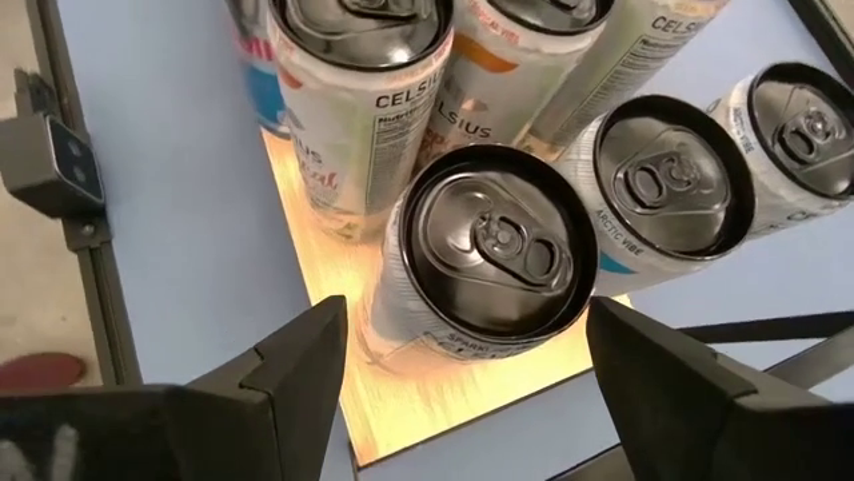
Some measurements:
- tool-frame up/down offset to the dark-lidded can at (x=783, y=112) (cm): up 4.6
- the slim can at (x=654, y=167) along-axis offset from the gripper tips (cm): 2.9
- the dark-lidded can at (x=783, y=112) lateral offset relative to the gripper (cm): right 11.0
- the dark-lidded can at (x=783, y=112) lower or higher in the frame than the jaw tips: higher
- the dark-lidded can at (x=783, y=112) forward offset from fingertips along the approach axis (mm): 58
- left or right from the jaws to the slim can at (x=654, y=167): right
